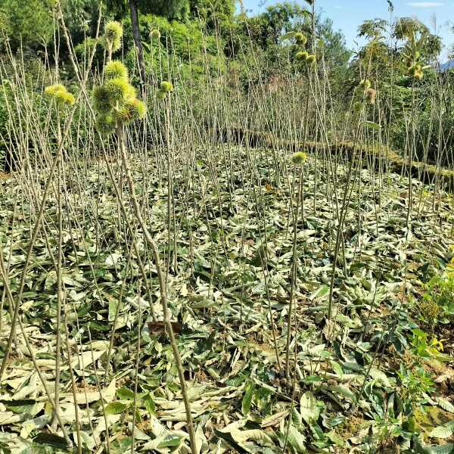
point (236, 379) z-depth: 2.04 m
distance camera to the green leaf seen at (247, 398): 1.93 m
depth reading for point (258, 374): 2.06 m
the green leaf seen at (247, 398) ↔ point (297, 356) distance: 0.31 m
